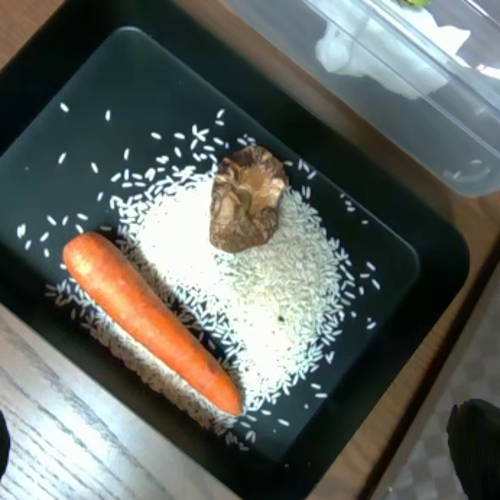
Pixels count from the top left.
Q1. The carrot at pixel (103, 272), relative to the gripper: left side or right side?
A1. Left

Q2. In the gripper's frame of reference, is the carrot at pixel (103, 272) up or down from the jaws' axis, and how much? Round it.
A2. 4 centimetres down

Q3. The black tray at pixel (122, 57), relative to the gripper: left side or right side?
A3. Left

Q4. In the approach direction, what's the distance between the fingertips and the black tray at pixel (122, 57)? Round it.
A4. 25 centimetres

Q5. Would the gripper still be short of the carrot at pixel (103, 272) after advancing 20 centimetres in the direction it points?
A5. No

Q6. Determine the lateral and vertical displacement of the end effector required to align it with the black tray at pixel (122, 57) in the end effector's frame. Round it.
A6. 7 centimetres to the left, then 6 centimetres up

